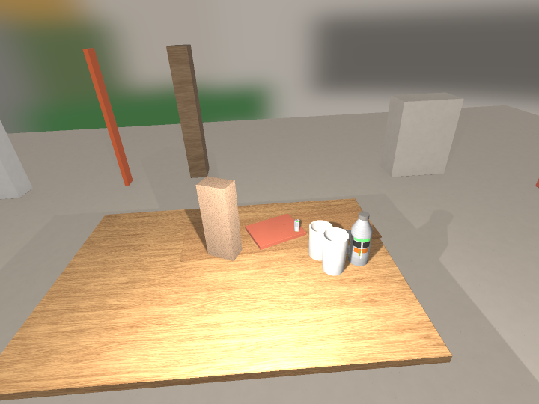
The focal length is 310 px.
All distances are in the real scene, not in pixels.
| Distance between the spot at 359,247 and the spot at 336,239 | 0.069 m |
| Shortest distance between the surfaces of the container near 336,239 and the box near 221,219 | 0.260 m |
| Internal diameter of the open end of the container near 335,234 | 0.067 m |
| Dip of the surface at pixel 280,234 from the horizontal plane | 1° |
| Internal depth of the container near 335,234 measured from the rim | 0.118 m |
